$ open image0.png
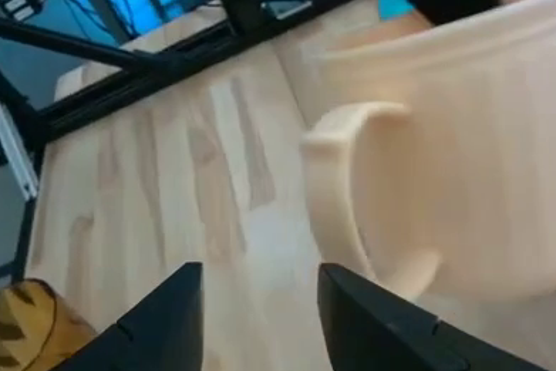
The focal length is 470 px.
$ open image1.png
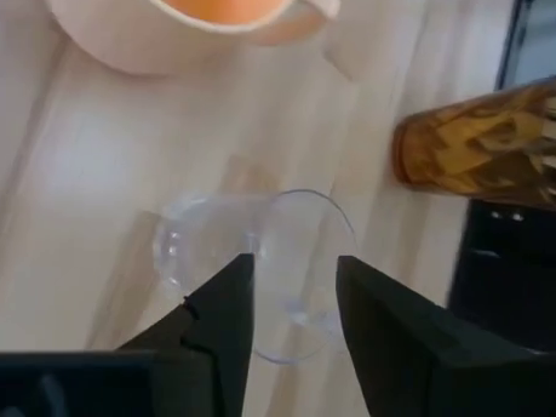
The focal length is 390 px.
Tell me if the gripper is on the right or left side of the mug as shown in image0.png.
Left
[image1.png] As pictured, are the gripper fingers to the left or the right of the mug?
Right
